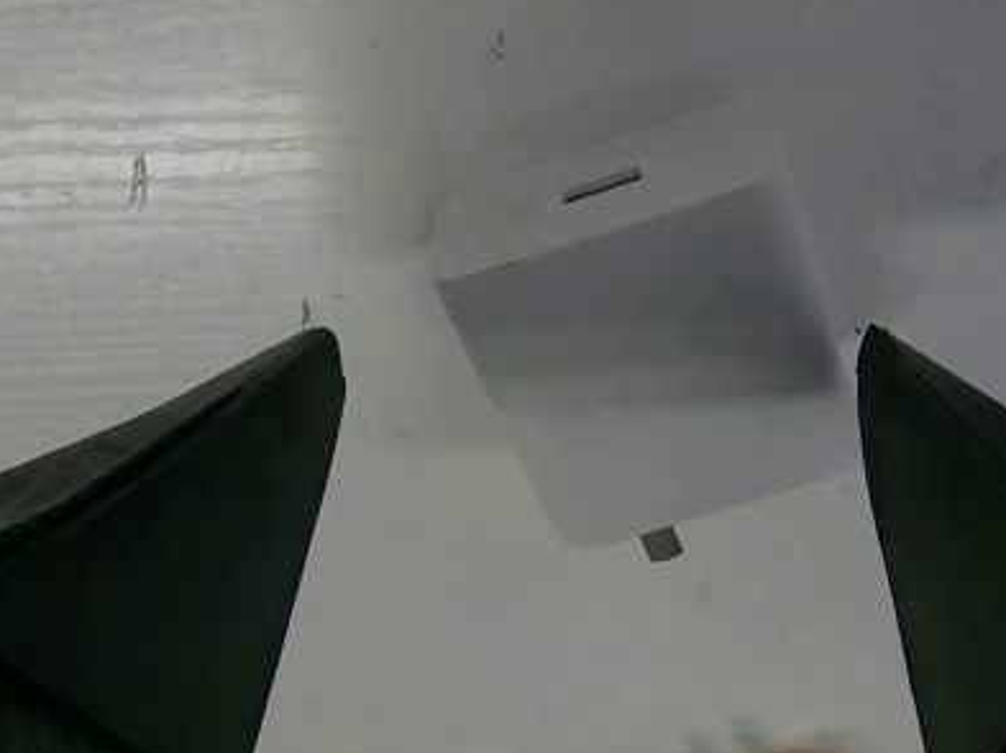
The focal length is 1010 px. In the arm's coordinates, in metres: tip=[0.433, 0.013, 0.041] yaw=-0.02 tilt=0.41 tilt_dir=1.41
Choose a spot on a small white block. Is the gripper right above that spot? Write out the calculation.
Small white block: pixel (636, 300)
Going straight down, the gripper lands at: (594, 352)
Error right in the picture: about 0.006 m
Error up in the picture: about 0.012 m
Picture right, in the arm's axes = (cos(yaw), sin(yaw)) = (cos(-0.02), sin(-0.02)) = (1.000, -0.020)
Picture up, in the arm's axes = (-sin(yaw), cos(yaw)) = (0.020, 1.000)
Move = error right * picture right + error up * picture up = 0.006 * (1.000, -0.020) + 0.012 * (0.020, 1.000) = (0.006, 0.012) m
Target = tip + move = (0.433, 0.013) + (0.006, 0.012) = (0.439, 0.025) m
Length of the move = sqrt(0.006^2 + 0.012^2) = 0.013 m
Lined up (within 0.02 m)? 0.013 < 0.02, so yes
